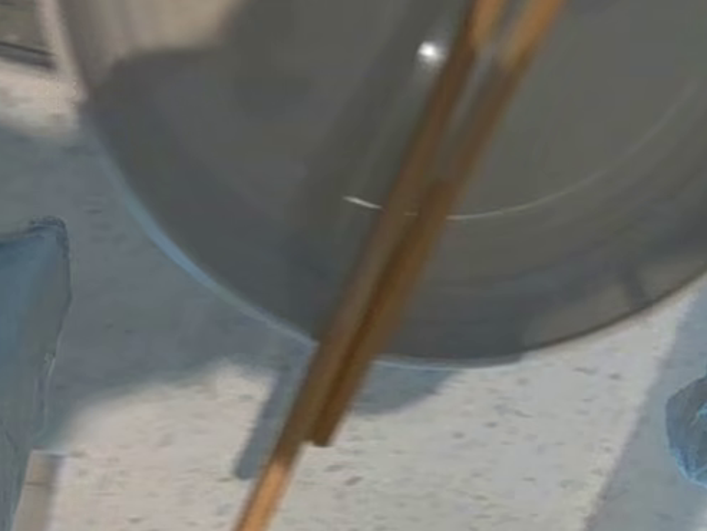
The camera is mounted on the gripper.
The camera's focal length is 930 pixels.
[request] Depth to pixel (379, 395), please. No need to be exact. Reply in plain English.
[reply] The scene depth at pixel (379, 395) is 256 mm.
[request] does pixel (392, 414) exceed 600 mm in distance from the camera
[reply] No.
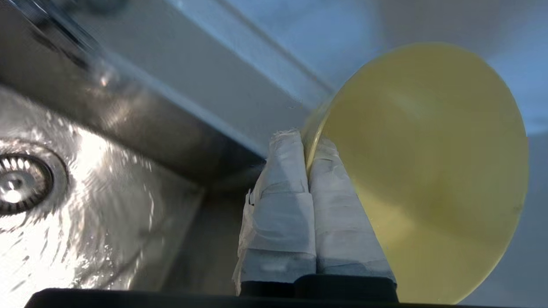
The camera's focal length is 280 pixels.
[request] Depth to pixel (23, 112), please. No need to be exact. Reply in plain English.
[reply] The scene depth at pixel (23, 112) is 404 mm.
[request] does pixel (32, 161) exceed 980 mm in distance from the camera
[reply] No.
